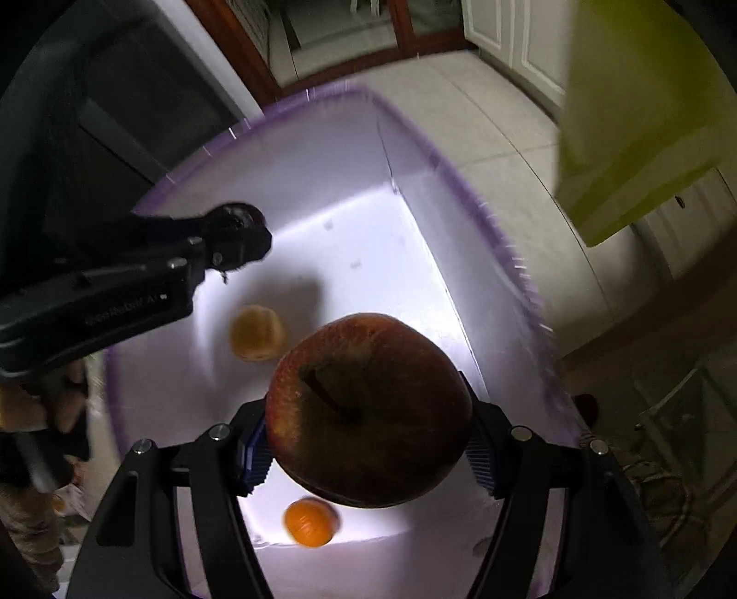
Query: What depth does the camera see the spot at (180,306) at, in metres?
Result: 0.084 m
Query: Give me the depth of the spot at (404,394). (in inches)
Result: 3.0 in
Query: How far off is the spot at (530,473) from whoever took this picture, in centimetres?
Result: 5.5 cm
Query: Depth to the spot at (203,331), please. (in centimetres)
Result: 27.3 cm
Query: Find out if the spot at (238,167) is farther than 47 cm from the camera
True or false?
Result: False
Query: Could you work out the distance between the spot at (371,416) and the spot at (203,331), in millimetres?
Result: 271 mm
